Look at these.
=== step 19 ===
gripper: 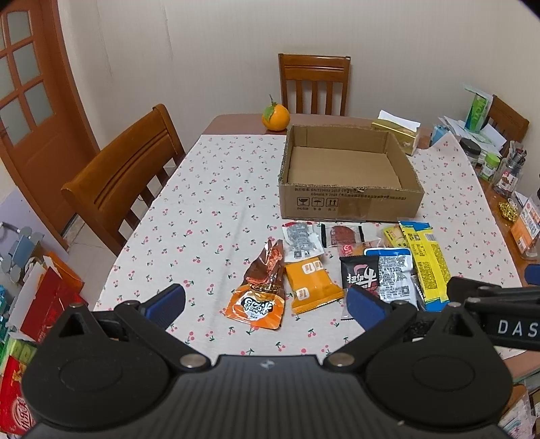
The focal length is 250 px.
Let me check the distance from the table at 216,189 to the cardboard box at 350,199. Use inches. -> approximately 10.9 inches
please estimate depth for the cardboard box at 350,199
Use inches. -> approximately 15.5 inches
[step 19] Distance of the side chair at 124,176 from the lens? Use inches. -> approximately 20.4 inches
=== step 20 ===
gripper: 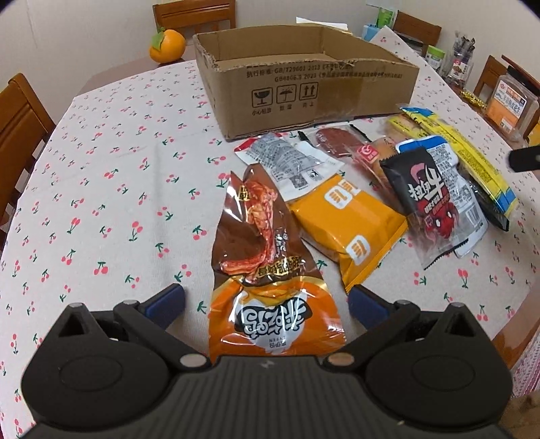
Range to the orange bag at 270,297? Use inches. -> approximately 5.4 inches
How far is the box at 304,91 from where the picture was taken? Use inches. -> approximately 8.5 inches
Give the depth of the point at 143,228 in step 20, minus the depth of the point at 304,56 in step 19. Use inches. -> -35.7 inches
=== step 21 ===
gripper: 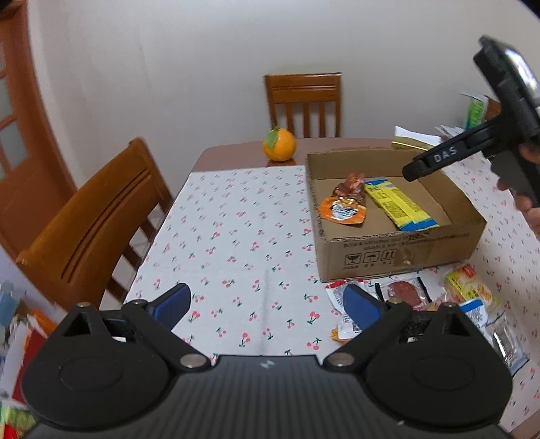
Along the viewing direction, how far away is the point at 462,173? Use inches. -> approximately 19.2 inches
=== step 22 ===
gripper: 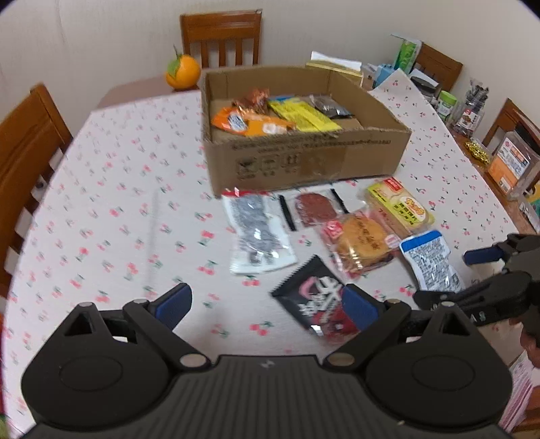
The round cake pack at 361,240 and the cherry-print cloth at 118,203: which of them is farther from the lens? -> the cherry-print cloth
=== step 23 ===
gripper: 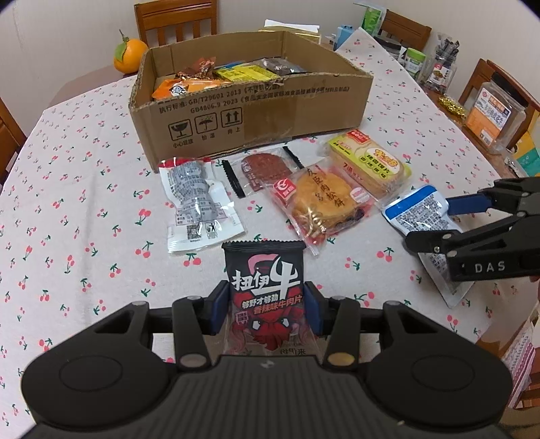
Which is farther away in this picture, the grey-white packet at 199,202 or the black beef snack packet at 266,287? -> the grey-white packet
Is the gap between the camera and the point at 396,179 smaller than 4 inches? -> no
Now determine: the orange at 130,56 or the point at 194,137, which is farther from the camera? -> the orange at 130,56
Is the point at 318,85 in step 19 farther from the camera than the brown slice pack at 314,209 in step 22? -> yes
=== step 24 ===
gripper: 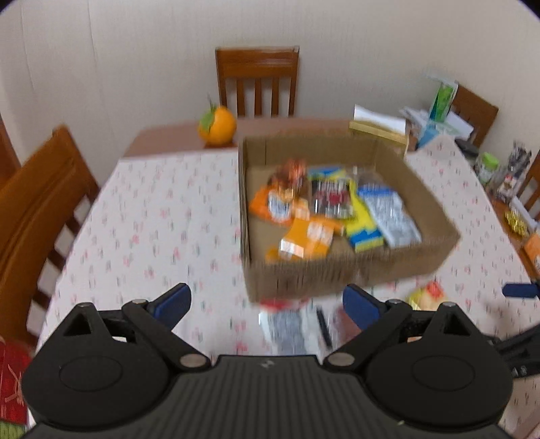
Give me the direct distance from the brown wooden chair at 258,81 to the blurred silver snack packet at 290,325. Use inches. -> approximately 44.3 inches
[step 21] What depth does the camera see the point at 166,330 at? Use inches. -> approximately 2.9 inches
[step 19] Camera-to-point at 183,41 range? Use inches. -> approximately 43.6 inches
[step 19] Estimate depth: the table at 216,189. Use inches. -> approximately 20.5 inches
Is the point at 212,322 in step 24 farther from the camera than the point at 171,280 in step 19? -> no
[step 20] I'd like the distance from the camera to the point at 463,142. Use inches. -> approximately 8.4 inches
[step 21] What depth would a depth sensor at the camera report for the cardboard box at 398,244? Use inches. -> approximately 10.6 inches
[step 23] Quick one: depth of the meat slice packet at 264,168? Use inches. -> approximately 9.2 inches
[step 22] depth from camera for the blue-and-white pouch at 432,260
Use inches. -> approximately 8.8 inches
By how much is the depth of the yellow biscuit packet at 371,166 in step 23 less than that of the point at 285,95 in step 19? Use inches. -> 39.9 inches
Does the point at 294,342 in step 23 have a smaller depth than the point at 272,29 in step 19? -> yes
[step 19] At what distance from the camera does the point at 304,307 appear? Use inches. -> approximately 12.6 inches
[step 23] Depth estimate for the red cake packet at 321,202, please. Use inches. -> approximately 7.6 inches
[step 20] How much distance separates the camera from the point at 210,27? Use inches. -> approximately 35.0 inches
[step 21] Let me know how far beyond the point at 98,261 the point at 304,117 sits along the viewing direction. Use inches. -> approximately 32.8 inches
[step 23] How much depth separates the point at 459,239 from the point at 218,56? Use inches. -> approximately 8.9 inches
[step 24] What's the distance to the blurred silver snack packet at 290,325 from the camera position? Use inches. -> approximately 9.1 inches
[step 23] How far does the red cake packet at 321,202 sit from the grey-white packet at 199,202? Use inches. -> approximately 3.8 inches
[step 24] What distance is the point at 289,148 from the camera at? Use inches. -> approximately 15.7 inches
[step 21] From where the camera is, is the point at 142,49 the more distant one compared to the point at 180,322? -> yes
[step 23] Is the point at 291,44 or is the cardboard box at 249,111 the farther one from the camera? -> the point at 291,44
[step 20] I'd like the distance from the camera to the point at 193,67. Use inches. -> approximately 15.0 inches
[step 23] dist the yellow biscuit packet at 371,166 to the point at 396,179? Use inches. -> approximately 1.1 inches
